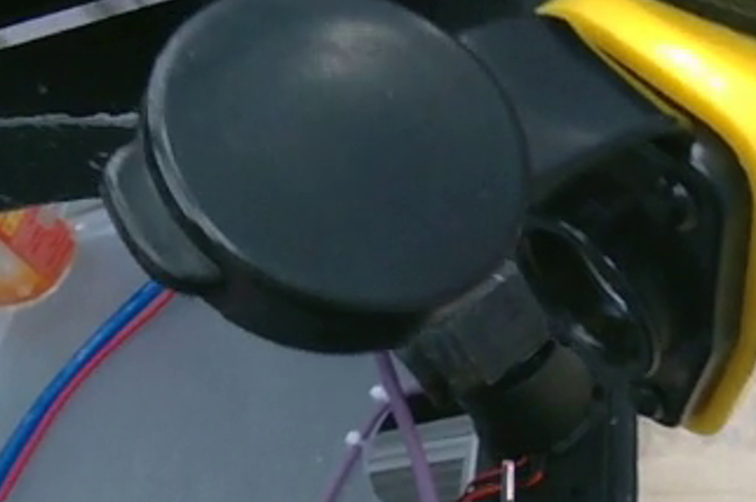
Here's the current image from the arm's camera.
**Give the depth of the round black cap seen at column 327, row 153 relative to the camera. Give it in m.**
0.055m

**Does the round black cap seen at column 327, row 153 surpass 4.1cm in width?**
nope

